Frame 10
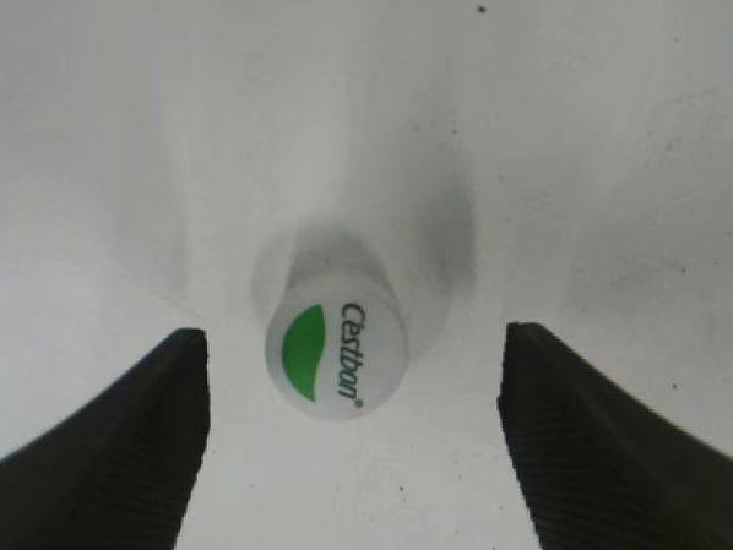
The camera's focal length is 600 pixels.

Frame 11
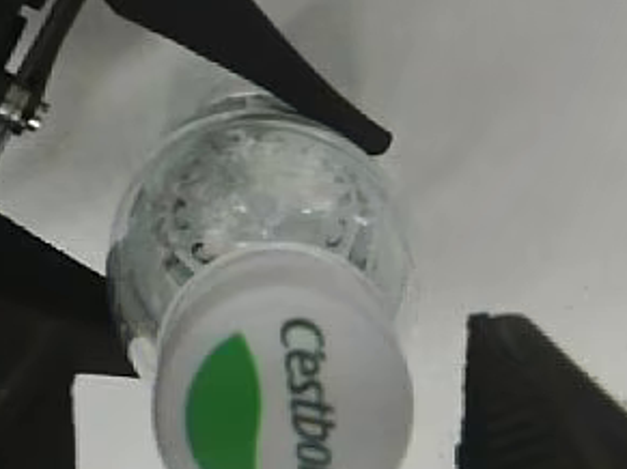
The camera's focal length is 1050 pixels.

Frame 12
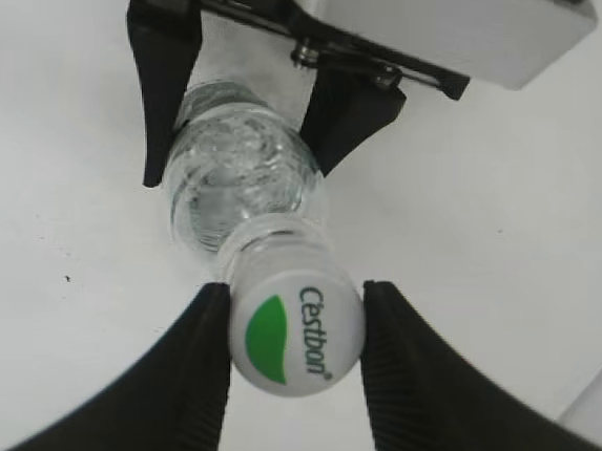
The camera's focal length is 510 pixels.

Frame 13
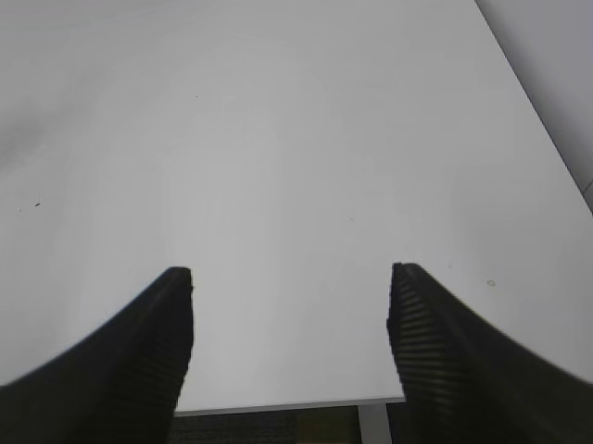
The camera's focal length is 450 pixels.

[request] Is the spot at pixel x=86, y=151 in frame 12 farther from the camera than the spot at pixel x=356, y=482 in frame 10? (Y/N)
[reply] Y.
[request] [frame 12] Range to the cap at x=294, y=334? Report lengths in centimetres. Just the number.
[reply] 11
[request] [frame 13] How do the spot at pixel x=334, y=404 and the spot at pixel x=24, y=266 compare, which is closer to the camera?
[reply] spot at pixel x=334, y=404
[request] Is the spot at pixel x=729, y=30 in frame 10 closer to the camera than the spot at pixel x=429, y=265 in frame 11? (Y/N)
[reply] Y.
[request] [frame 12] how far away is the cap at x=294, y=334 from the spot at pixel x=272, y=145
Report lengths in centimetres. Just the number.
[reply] 9
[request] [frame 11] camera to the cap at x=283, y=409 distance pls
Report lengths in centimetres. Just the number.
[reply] 12
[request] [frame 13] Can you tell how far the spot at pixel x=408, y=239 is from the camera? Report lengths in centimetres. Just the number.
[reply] 40
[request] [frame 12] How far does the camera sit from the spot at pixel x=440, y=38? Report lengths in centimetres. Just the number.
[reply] 11
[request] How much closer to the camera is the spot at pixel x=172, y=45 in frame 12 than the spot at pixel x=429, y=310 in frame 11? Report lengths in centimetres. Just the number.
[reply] 14
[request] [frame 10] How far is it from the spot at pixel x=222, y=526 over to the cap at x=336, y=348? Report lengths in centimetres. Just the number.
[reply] 6
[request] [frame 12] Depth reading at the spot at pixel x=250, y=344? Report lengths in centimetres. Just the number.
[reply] 11
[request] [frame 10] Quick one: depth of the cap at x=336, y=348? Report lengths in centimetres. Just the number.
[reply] 13
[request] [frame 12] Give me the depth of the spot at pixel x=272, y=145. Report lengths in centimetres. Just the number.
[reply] 18
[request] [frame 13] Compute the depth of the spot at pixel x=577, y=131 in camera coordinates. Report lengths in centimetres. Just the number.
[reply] 49
